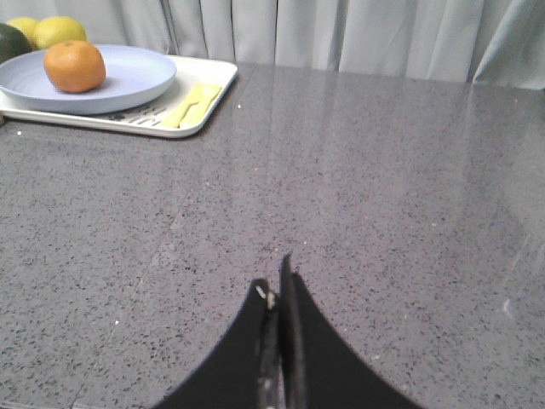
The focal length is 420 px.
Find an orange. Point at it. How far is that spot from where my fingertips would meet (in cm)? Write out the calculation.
Where the fingertips would meet: at (280, 309), depth ≈ 11.7 cm
Orange: at (74, 66), depth ≈ 52.6 cm
Ahead = object depth - fingertip depth = 52.6 - 11.7 = 40.9 cm
Right of the fingertips ≈ -24.6 cm
Down from the fingertips ≈ -19.2 cm
Total distance = √(ahead² + right² + down²) = √(40.9² + (-24.6)² + (-19.2)²) = 51.4 cm
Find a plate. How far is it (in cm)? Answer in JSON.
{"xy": [140, 74], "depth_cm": 64.9}
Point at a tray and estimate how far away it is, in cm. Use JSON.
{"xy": [140, 119], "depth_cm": 51.5}
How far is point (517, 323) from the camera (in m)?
0.29
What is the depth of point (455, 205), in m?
0.40
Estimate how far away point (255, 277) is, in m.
0.31
